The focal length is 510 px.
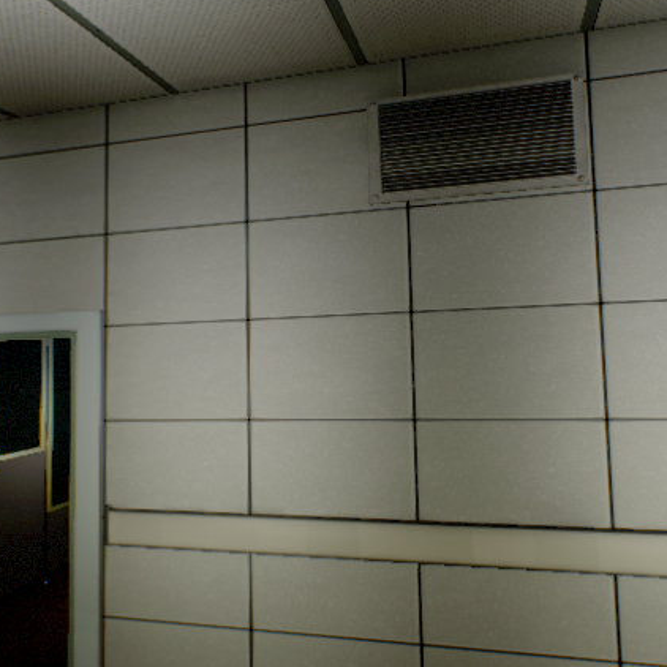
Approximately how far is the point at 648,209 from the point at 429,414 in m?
1.28

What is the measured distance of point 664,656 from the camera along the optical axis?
1916mm

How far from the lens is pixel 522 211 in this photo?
213cm

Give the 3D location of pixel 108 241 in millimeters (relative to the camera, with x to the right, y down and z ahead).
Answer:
(-1172, -496, 2830)

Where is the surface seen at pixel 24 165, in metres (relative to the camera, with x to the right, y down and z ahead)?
(-1.70, -0.95, 3.03)

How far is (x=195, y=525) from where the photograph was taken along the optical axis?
101 inches

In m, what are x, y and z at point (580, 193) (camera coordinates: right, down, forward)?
(1.07, -0.61, 2.05)

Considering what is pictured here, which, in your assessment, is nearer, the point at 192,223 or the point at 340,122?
the point at 340,122

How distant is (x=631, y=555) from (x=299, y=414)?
153 cm

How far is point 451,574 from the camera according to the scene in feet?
7.22

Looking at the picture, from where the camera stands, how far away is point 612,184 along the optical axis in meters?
2.01

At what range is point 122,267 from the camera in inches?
110

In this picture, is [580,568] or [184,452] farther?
[184,452]

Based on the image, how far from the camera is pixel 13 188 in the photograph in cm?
304

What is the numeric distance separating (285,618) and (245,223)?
189 centimetres

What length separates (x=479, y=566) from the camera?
6.93ft

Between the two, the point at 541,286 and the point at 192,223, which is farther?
the point at 192,223

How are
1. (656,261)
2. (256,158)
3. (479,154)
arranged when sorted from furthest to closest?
(256,158), (479,154), (656,261)

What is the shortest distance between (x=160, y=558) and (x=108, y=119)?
7.56 ft

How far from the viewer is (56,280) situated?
2932mm

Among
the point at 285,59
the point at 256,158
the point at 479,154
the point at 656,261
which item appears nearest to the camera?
the point at 656,261

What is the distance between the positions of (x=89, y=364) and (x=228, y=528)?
1.13m

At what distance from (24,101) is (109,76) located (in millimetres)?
606
